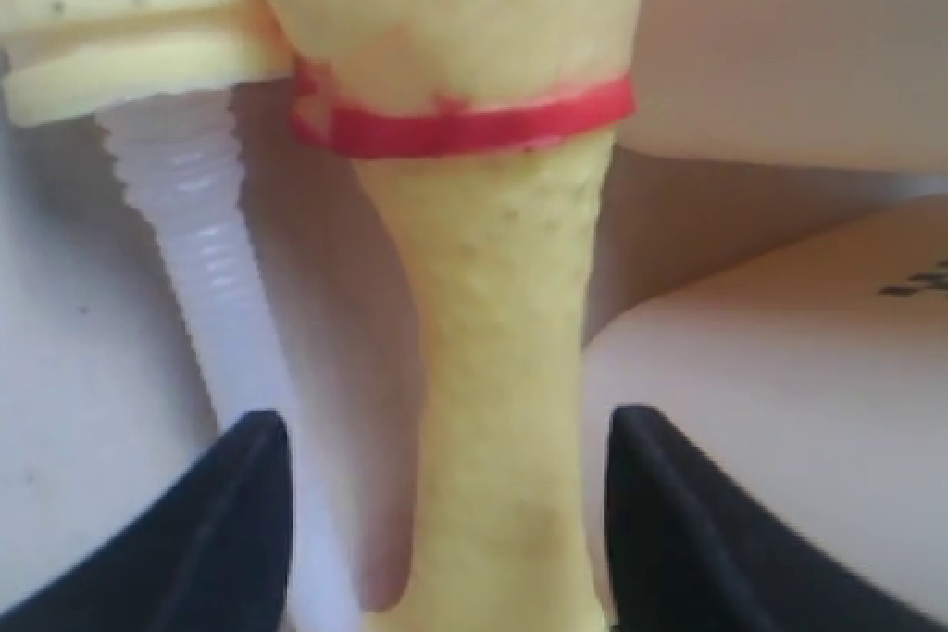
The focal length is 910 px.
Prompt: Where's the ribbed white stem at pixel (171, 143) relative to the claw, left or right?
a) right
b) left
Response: b)

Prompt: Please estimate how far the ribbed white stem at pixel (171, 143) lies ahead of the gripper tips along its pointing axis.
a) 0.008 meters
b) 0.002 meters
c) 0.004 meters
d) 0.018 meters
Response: d)

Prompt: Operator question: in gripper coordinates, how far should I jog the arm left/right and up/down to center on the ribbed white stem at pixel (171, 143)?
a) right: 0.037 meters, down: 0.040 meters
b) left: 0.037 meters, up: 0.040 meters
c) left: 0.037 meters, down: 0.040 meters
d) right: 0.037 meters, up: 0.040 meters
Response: b)

